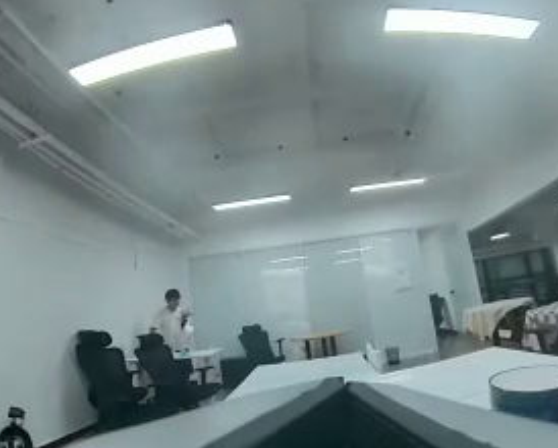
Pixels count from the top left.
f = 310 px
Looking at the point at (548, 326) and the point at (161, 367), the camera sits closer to the point at (548, 326).
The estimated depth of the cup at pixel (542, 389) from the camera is 0.5 ft.
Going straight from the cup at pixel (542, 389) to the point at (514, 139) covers 16.5 ft.
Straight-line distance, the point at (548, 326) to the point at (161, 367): 13.2 ft.
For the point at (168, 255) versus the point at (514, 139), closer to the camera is the point at (514, 139).
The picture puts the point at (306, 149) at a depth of 17.5 ft.
